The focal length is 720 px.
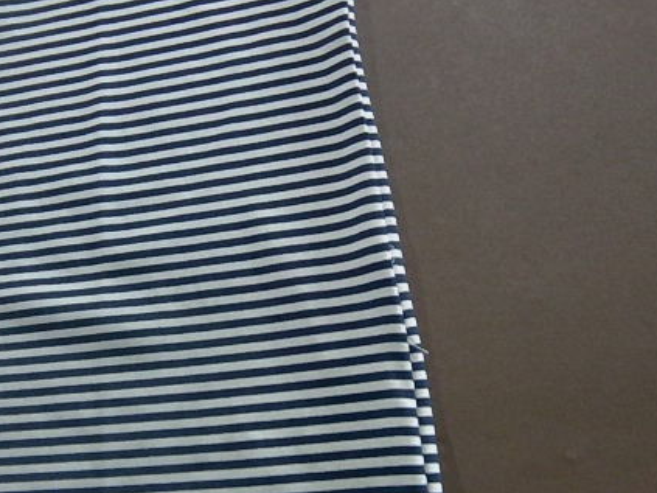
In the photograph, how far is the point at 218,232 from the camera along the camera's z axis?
276mm

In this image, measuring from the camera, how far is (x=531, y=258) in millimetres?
253

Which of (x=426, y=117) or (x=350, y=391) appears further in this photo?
(x=426, y=117)

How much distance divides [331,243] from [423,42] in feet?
0.286

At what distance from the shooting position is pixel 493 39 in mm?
280

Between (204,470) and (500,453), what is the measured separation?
0.103 metres

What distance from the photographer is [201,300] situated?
0.881 ft

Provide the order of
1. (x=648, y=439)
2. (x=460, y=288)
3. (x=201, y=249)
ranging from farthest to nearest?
(x=201, y=249)
(x=460, y=288)
(x=648, y=439)

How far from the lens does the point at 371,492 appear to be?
9.29 inches

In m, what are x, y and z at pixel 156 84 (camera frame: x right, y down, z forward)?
(-0.072, -0.067, 0.301)

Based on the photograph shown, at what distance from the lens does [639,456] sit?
229 millimetres

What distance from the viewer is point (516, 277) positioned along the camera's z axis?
252 mm

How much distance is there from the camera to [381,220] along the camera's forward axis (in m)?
0.260

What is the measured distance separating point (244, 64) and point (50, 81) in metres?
0.086

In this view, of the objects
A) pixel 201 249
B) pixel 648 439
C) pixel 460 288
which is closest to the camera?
pixel 648 439

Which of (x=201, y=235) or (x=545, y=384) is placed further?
(x=201, y=235)

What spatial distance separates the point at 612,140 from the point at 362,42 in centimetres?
10.1

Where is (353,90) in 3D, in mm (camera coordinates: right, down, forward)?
(9, -59, 281)

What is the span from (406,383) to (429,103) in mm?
107

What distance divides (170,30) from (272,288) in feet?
0.405

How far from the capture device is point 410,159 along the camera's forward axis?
27.2cm

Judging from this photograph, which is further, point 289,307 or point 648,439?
point 289,307

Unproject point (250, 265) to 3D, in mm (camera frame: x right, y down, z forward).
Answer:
(-29, 7, 269)
